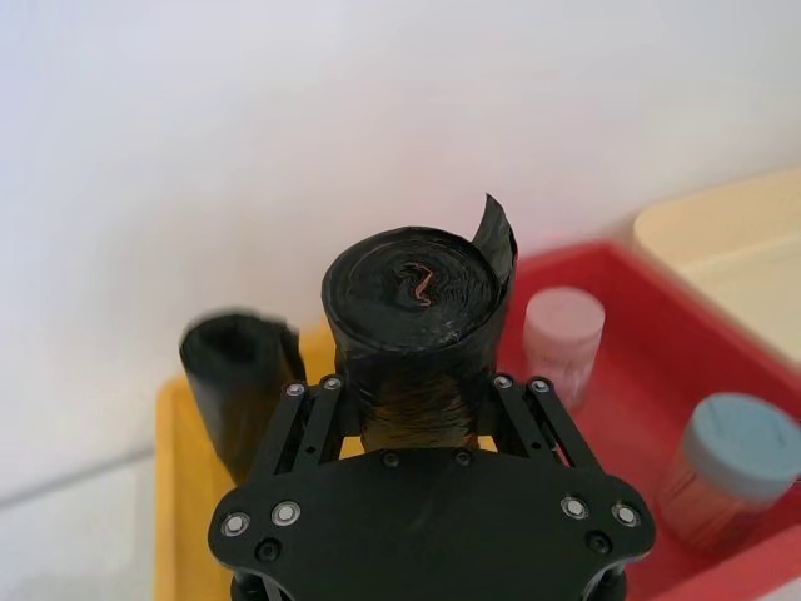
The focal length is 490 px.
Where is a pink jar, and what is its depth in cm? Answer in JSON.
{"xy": [566, 318], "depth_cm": 33.2}
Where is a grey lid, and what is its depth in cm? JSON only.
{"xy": [741, 443], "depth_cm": 24.5}
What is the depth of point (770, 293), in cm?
46.9
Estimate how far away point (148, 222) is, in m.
0.253
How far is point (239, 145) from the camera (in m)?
0.254
